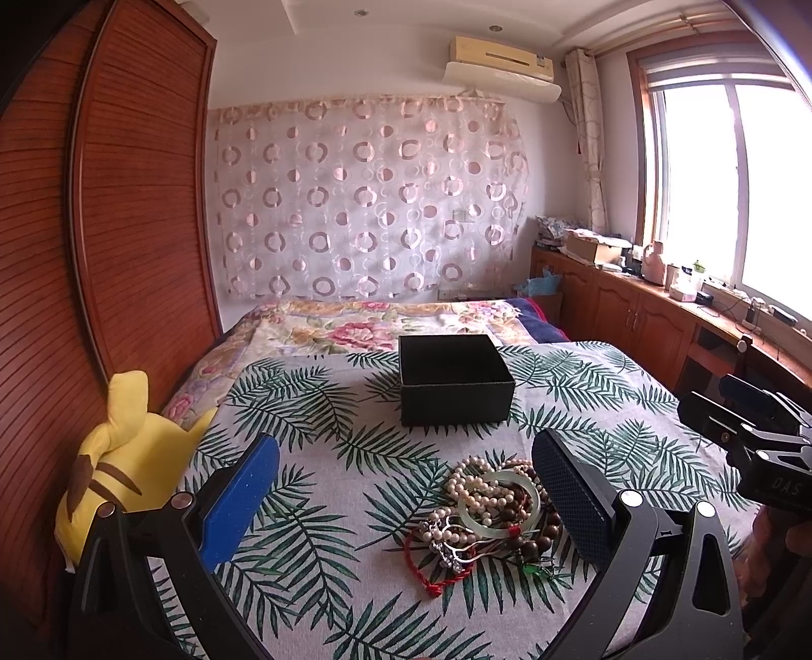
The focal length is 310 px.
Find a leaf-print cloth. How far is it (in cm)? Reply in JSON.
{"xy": [317, 576], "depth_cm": 18.5}
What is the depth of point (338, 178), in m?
1.872
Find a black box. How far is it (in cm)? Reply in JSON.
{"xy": [472, 390], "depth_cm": 33.0}
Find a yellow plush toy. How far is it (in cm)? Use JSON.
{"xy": [150, 443], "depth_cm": 42.4}
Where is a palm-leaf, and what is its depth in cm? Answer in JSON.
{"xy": [379, 450], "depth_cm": 31.9}
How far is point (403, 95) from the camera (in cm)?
165.7
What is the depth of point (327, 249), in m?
2.072
